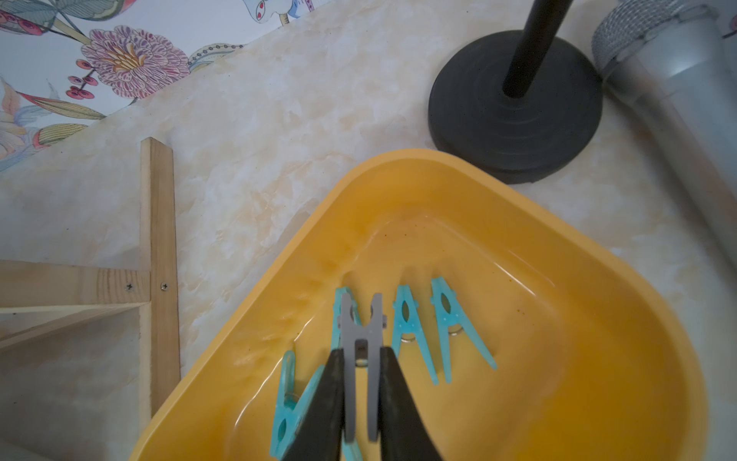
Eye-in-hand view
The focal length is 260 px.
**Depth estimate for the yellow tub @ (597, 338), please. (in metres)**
0.129 metres

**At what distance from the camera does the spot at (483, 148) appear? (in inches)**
6.9 inches

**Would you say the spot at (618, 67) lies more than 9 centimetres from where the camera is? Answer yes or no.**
yes

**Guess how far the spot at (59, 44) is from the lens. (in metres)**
0.230 metres

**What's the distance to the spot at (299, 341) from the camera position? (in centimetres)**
18.2 centimetres

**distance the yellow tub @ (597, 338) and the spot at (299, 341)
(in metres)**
0.173 metres

